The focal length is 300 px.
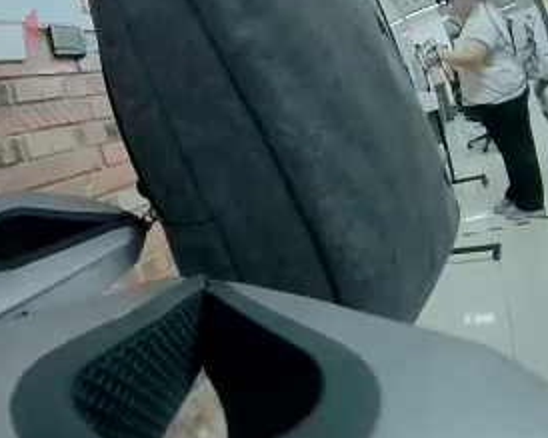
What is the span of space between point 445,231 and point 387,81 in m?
0.123

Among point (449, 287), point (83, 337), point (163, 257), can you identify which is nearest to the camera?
point (83, 337)

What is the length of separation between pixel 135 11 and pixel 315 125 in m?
0.118

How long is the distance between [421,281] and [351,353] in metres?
0.147

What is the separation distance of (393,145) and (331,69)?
0.198 ft

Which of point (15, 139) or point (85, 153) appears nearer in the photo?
point (15, 139)

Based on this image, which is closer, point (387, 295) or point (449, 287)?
point (387, 295)

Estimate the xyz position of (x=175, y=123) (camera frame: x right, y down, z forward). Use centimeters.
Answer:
(-4.9, -4.7, 14.0)

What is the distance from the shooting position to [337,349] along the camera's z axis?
0.081m

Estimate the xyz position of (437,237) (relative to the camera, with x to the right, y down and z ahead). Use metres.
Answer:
(0.117, 0.017, 0.218)

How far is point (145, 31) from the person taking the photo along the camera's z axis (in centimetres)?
12.9

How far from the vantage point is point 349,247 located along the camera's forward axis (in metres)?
0.160

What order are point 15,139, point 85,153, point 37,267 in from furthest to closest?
point 85,153, point 15,139, point 37,267

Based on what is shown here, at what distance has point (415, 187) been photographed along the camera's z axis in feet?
0.632

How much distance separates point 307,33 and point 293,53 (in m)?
0.018

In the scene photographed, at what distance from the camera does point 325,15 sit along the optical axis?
0.506ft

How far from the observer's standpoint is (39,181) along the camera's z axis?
19.47 inches

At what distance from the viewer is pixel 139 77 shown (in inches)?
5.32

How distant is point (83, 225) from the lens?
145 mm

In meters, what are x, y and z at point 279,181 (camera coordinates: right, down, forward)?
(0.003, -0.018, 0.146)

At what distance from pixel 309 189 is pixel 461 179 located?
3.043m

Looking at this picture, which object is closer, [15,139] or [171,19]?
[171,19]

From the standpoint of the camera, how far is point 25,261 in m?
0.115
